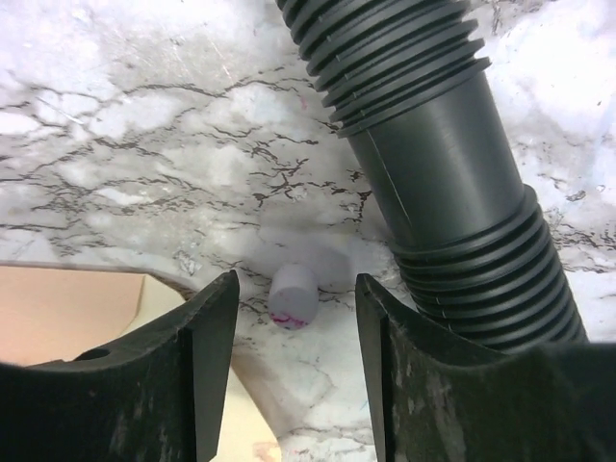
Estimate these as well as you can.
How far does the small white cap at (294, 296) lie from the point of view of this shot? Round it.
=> It's roughly 14 centimeters from the lens.
